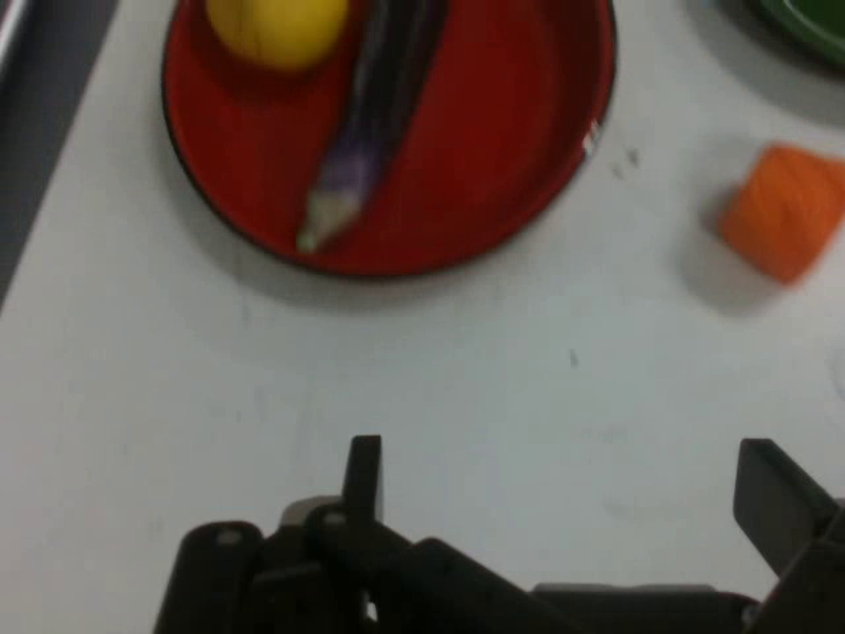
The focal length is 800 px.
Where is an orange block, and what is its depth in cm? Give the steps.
Position in the image: (784, 211)
Edge pixels: (750, 263), (822, 154)
Span in pixels = √((822 − 750)² + (263 − 154)²) = 131 px
Physical span ≈ 6.1 cm
Distance from the camera = focal length × physical span ÷ span in pixels = 800 × 6.1 ÷ 131 = 37.3 cm
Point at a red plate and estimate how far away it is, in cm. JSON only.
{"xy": [502, 172], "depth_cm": 43.5}
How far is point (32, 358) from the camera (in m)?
0.45
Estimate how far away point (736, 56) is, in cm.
44.1
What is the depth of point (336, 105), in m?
0.46
